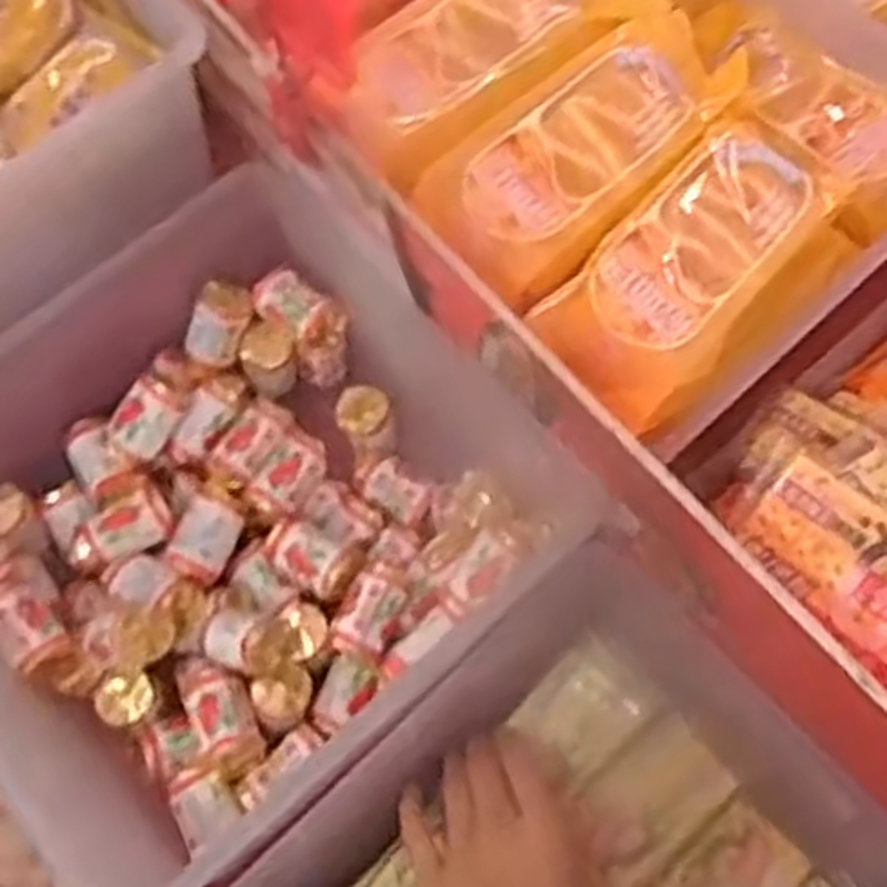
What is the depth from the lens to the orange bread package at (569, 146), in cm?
61.7
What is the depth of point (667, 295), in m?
0.56
